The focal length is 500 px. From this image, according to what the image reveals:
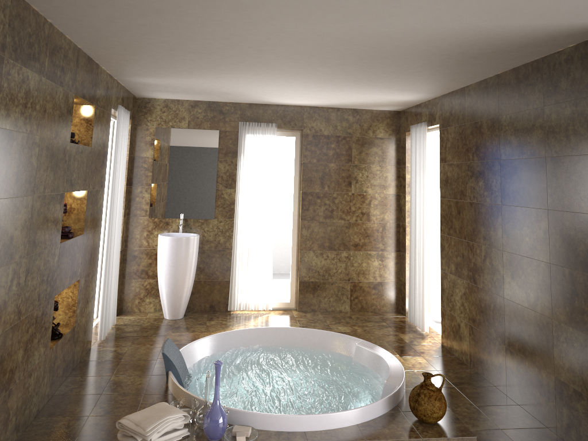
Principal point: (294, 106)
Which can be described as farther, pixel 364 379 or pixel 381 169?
pixel 381 169

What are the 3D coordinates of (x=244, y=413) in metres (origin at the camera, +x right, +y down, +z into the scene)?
(-0.29, 1.81, 2.93)

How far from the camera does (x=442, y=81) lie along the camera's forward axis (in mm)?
4508

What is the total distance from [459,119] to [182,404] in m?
3.34

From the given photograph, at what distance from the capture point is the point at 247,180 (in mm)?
6079

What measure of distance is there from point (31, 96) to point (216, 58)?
1.41m

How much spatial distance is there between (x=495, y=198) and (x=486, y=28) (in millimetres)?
1745

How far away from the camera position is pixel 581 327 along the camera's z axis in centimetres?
303

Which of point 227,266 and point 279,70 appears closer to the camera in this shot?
point 279,70

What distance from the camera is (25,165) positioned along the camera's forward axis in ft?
9.33

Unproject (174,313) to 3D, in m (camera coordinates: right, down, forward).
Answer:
(-1.31, 2.27, 5.45)

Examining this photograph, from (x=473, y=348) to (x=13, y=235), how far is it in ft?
12.3

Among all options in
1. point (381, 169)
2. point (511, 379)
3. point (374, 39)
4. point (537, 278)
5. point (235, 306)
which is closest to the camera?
point (374, 39)

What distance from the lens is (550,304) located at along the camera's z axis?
10.9ft

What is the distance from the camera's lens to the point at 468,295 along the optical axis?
444 centimetres

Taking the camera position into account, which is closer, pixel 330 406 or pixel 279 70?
pixel 330 406

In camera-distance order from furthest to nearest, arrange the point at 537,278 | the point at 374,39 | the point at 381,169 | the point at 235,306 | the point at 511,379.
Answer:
the point at 381,169 → the point at 235,306 → the point at 511,379 → the point at 537,278 → the point at 374,39

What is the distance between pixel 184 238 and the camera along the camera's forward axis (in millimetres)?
5482

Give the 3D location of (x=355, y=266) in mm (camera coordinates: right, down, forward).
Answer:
(761, 1969, 6115)

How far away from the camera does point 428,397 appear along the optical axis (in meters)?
3.02

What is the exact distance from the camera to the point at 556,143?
11.0 feet

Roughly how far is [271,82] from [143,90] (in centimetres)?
161

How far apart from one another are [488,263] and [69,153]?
3.43m
